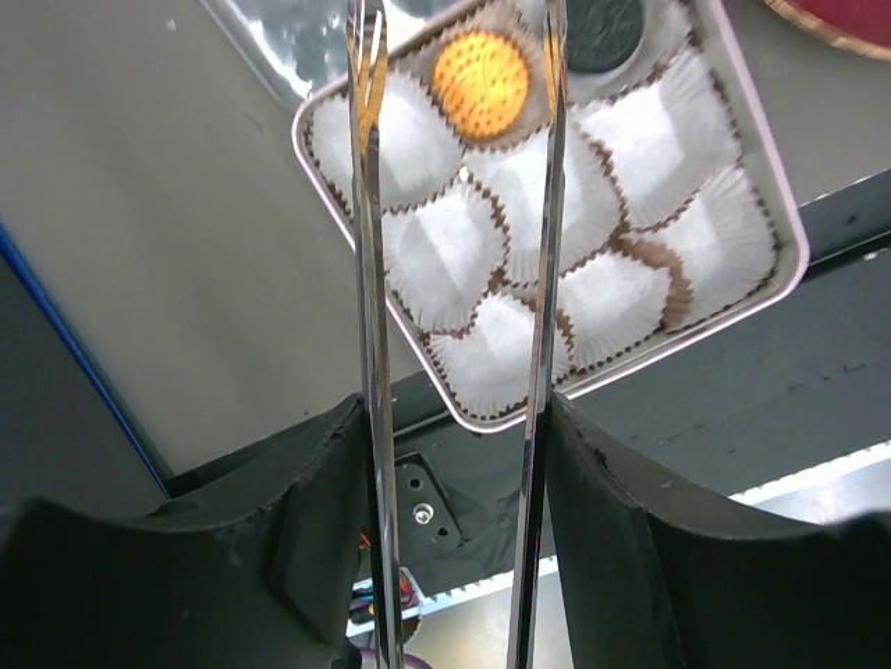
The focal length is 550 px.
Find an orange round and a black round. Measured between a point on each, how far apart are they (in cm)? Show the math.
Orange round: at (481, 73), depth ≈ 25.9 cm
Black round: at (604, 31), depth ≈ 25.1 cm
Difference across the image ≈ 5.9 cm
Depth difference = 25.9 − 25.1 = 0.8 cm
Total distance = √(difference across the image² + depth difference²) = √(5.9² + 0.8²) = 6.0 cm
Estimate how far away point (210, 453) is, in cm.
35.8
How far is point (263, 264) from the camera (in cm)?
31.6
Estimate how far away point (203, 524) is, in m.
0.061
